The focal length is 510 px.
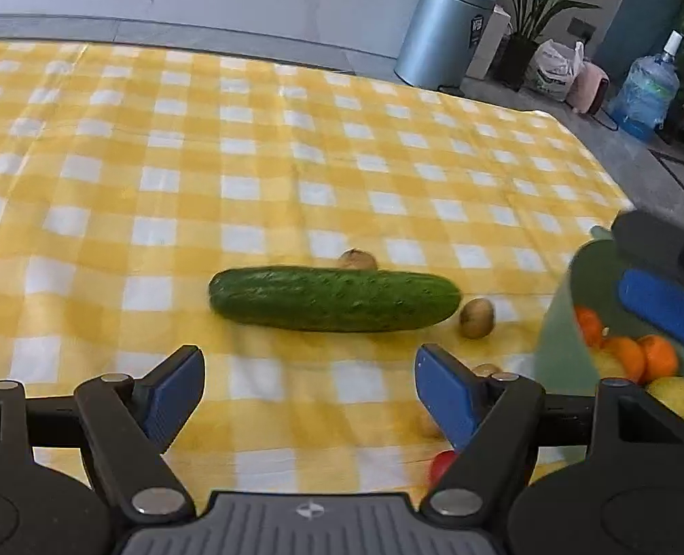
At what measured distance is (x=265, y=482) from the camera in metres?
0.239

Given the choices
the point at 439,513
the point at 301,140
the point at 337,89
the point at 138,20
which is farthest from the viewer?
the point at 138,20

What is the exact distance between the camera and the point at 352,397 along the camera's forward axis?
0.951 feet

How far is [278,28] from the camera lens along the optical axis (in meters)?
1.596

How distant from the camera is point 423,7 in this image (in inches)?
58.85

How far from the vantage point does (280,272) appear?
291 millimetres

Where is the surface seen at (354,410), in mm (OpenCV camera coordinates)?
(7, 76, 284)

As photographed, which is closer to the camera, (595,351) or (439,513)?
(439,513)

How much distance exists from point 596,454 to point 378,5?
5.924ft

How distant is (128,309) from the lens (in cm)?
28.1

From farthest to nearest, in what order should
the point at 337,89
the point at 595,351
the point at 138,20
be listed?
1. the point at 138,20
2. the point at 337,89
3. the point at 595,351

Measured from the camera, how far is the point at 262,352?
290 mm

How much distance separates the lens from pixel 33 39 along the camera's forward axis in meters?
1.230

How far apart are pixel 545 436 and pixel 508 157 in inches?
20.60

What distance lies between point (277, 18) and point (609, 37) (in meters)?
1.713

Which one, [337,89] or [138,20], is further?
[138,20]

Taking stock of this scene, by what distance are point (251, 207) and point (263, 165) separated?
0.056m

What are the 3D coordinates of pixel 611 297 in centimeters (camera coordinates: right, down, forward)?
(21.9, 2.0, 37.2)

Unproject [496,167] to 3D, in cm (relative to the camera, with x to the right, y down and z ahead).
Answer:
(17.2, -11.8, 53.4)

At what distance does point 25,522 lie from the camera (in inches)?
1.98

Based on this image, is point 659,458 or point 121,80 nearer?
point 659,458

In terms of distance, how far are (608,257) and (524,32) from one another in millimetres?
1927

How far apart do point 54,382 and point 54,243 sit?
10.3cm
